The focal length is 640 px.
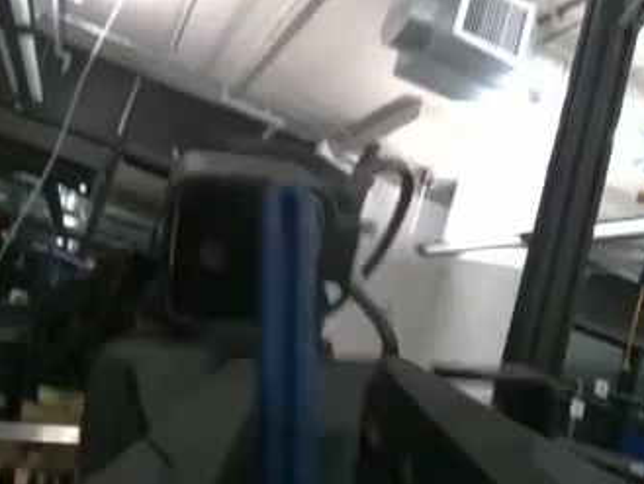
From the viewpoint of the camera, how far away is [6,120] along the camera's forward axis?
4.241 meters

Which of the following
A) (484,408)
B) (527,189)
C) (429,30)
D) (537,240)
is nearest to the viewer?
(484,408)

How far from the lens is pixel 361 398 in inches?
6.21

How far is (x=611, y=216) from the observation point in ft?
9.969

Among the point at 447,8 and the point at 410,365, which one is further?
the point at 447,8

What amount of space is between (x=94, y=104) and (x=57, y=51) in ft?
1.467

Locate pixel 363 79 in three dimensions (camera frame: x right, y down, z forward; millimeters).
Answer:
(235, -966, 3850)

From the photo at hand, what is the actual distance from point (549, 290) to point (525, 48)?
2.467 meters

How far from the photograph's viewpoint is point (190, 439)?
7.2cm

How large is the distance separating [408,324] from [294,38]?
1988mm

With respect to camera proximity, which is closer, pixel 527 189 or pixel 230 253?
pixel 230 253

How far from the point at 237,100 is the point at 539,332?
425.3 centimetres

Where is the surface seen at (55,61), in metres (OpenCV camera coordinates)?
(-1.896, -1.281, 4.388)

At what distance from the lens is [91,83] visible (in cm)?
446.8

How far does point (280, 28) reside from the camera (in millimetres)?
3583

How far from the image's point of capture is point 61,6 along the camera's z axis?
13.038 ft

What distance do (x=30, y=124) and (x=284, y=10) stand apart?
81.18 inches

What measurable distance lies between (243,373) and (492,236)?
381.8cm

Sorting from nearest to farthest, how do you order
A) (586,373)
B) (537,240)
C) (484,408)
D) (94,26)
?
(484,408), (537,240), (94,26), (586,373)

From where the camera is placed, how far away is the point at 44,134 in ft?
14.142

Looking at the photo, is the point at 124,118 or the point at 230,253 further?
the point at 124,118

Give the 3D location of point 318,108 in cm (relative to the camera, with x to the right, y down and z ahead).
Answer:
(-3.7, -89.9, 434.5)

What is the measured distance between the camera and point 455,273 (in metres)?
4.357
